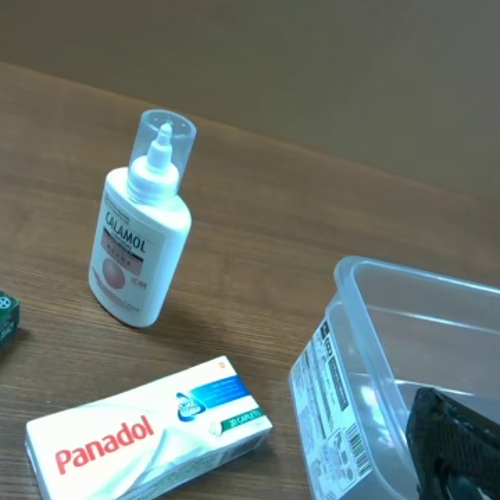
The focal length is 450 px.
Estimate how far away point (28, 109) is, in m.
0.491
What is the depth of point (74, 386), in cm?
26.0
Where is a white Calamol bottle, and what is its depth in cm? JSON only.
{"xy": [145, 221], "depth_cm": 24.9}
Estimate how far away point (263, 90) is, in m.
0.582
